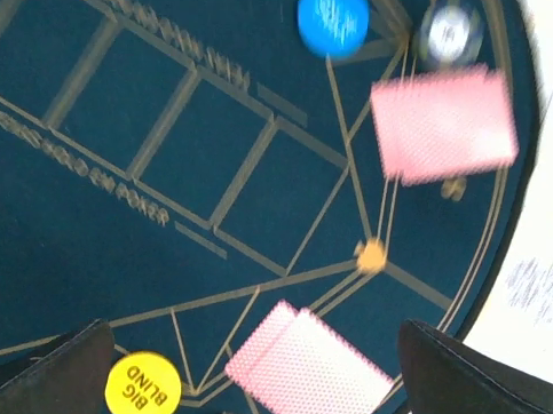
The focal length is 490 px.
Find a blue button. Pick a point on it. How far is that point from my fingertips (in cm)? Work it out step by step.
Where the fingertips would meet: at (257, 324), depth ≈ 14.9 cm
Blue button: at (334, 8), depth ≈ 33.8 cm
Forward = object depth − fingertip depth = 33.8 − 14.9 = 18.9 cm
Right of the fingertips ≈ 5.1 cm
Down from the fingertips ≈ -19.4 cm
Distance = √(forward² + right² + down²) = √(18.9² + 5.1² + (-19.4)²) = 27.6 cm
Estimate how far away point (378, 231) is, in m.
0.353
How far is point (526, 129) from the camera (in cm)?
36.3
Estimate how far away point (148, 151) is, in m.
0.332
